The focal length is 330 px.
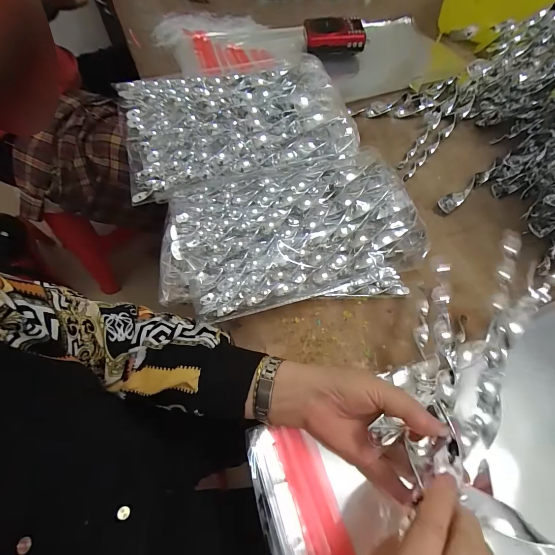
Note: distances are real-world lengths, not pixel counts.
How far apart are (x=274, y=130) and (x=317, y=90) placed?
0.104 meters

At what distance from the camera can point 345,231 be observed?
0.410 metres

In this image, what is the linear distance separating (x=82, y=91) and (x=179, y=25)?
26.1 centimetres

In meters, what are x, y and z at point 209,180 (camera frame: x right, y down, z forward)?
(-0.091, -0.130, 0.438)

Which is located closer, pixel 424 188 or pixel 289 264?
pixel 289 264

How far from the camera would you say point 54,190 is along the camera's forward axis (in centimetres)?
67.8

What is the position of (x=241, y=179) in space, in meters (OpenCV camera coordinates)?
(-0.048, -0.133, 0.443)

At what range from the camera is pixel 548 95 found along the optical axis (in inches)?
19.82

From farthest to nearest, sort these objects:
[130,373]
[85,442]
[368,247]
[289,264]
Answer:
[85,442], [368,247], [289,264], [130,373]

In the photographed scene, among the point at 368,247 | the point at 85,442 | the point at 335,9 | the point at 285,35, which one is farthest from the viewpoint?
the point at 335,9

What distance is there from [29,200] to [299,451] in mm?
728

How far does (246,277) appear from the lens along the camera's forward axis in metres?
0.360

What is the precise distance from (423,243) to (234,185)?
264 millimetres

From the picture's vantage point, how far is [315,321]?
1.333ft

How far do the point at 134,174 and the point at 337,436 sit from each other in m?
0.379

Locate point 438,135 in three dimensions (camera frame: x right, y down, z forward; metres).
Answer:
(0.291, -0.257, 0.590)

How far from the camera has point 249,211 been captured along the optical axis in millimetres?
400

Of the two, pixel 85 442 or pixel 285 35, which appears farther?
pixel 285 35

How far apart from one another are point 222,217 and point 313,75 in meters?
0.264

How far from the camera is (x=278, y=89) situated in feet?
1.545

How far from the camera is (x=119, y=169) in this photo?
705 mm

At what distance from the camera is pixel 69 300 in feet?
0.918

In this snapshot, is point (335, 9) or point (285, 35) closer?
point (285, 35)
